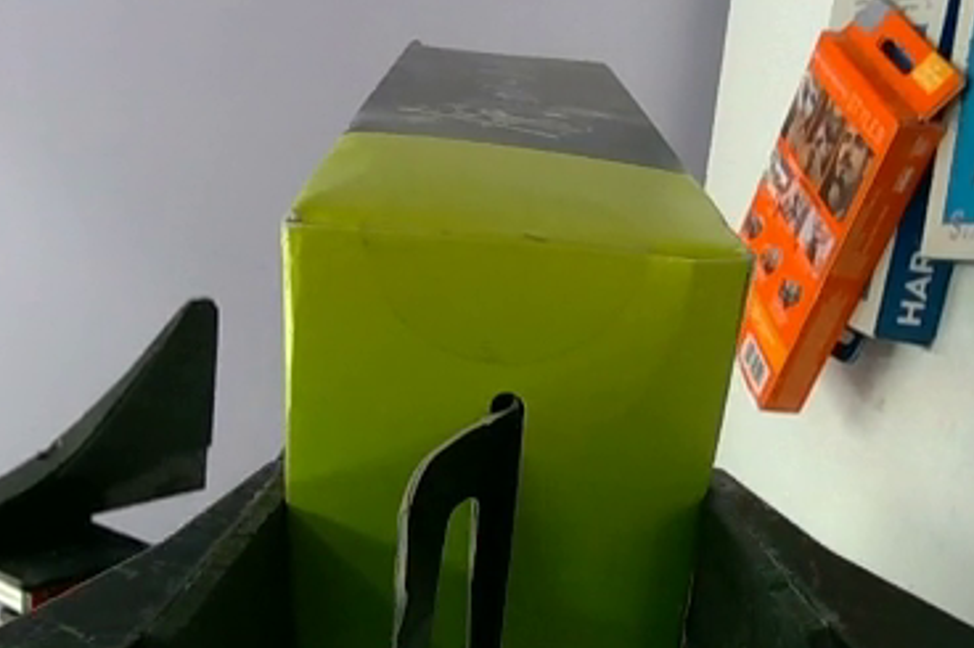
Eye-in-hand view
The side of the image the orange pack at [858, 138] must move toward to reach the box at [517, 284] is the left.
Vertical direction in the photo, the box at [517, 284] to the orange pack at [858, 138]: up.
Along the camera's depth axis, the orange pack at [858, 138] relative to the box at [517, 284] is farther.
